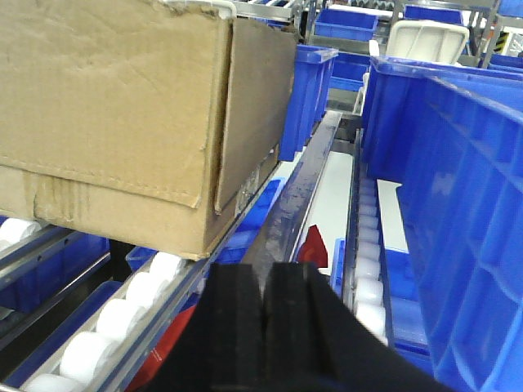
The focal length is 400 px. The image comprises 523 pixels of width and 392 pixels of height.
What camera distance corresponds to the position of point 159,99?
290 millimetres

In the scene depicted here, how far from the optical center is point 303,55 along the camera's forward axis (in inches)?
22.55

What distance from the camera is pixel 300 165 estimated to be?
555 millimetres

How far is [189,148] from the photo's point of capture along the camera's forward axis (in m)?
0.299

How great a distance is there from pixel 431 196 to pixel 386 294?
0.368ft

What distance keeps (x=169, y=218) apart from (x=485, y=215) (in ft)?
0.734

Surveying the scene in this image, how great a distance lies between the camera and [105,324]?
277mm

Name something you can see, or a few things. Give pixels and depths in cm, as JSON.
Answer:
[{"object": "box", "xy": [124, 107], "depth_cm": 29.7}]

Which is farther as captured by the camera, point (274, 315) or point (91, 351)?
point (91, 351)

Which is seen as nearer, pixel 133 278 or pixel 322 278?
pixel 322 278

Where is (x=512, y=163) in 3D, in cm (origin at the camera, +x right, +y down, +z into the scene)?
(13.0, -0.9, 21.1)

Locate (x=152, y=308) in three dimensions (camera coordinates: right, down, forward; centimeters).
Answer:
(-8.0, 9.4, 29.8)

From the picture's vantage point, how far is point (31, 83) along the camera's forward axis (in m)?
0.308

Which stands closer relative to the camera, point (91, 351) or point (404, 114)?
point (91, 351)

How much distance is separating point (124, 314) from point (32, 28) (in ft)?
0.705

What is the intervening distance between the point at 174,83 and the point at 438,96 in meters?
0.302

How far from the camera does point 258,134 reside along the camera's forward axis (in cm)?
43.8

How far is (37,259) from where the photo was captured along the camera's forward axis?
35.7 centimetres
